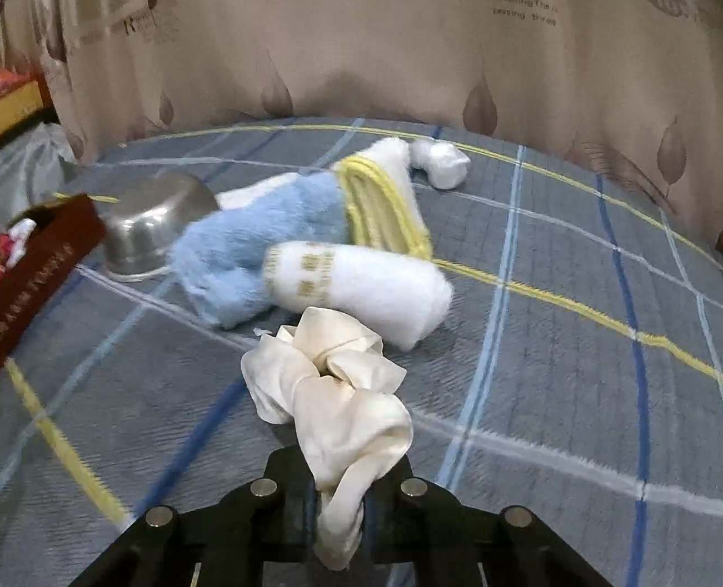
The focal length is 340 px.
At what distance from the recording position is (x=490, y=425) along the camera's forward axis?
5.38 inches

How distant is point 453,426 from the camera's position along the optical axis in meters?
0.14

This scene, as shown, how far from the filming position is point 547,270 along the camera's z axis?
0.715ft

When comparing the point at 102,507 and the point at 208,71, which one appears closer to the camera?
the point at 102,507

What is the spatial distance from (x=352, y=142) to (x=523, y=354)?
0.32m

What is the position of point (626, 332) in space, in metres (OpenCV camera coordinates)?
(0.175, 0.019, 0.175)

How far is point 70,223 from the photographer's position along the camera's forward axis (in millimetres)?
229

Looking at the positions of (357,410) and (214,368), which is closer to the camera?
(357,410)

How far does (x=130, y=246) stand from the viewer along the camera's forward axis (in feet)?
0.71

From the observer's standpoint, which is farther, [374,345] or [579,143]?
[579,143]

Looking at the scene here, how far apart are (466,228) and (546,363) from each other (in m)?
0.13

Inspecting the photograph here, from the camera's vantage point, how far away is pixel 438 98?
14.94 inches

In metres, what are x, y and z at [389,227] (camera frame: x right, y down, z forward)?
(0.015, -0.034, 0.175)

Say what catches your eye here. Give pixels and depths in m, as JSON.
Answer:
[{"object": "leaf-patterned curtain", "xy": [397, 57], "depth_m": 0.358}, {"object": "small white roll", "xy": [438, 160], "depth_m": 0.285}, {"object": "crumpled cream cloth", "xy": [335, 390], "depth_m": 0.097}, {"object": "yellow-edged folded cloth", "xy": [385, 207], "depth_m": 0.171}, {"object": "fluffy blue towel", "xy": [263, 235], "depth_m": 0.174}, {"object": "rolled white towel", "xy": [369, 285], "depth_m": 0.143}]

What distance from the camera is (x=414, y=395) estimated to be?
149 millimetres

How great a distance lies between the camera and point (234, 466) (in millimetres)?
122

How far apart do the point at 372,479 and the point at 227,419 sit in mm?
87

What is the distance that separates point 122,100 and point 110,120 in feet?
0.18
